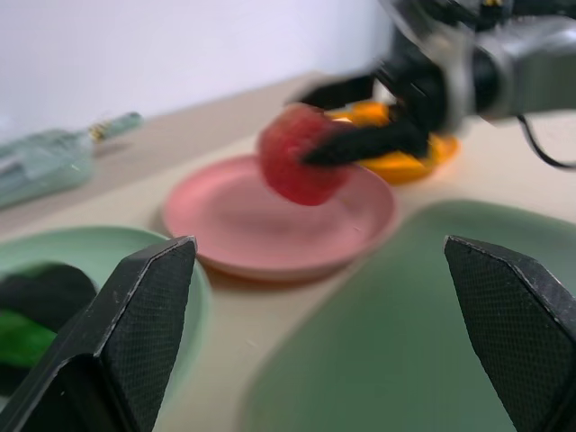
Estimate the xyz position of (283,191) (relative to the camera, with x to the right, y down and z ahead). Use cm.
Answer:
(-0.4, -1.9, 25.4)

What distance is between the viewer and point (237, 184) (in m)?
0.352

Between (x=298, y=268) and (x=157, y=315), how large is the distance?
0.155m

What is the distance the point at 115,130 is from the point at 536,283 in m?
0.450

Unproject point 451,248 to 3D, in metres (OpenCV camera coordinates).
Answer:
(0.043, 0.008, 0.095)

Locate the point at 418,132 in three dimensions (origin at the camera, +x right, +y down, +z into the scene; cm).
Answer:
(8.2, -5.4, 22.5)

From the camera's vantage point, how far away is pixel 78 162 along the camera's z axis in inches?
14.63

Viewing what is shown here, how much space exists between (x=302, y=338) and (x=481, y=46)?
22.2 centimetres

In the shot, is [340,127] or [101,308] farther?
[340,127]

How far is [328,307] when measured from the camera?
224 millimetres

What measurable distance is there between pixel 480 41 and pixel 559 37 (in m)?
0.045

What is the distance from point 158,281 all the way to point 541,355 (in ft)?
0.247

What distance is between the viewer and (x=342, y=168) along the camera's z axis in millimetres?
240

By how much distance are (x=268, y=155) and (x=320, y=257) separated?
8.2 centimetres

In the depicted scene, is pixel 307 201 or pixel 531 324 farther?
pixel 307 201

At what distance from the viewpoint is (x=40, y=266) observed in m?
0.181

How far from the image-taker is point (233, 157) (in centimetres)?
36.2

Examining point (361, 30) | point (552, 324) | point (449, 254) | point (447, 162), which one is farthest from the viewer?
point (361, 30)

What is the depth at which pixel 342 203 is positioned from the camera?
323 mm

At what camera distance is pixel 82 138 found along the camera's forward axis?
0.394 meters

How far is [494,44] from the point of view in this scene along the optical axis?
0.232 metres

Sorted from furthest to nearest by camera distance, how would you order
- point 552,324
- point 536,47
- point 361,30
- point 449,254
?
point 361,30 > point 536,47 > point 449,254 > point 552,324

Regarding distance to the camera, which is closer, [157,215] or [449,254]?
[449,254]
